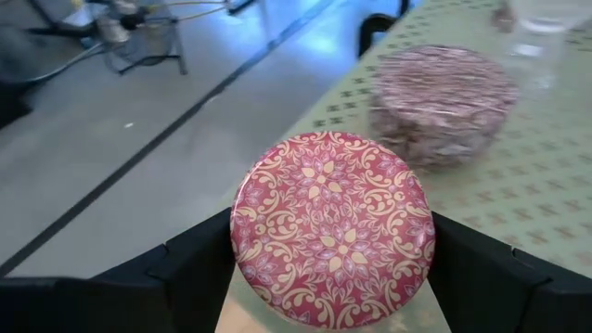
nearer to lens (the point at column 306, row 292 / the pink patterned holder at column 443, row 104): The point at column 306, row 292
distance between the point at column 429, row 147 and the pink patterned holder at column 443, row 104: 19 mm
the point at column 190, row 198 observed depth: 1305 mm
the point at column 540, row 101 z-depth: 170 mm
farther target (the point at column 116, row 23, the point at column 429, row 147): The point at column 116, row 23
depth reading for the point at column 169, row 160: 1461 mm
depth to the point at column 54, row 236: 1275 mm
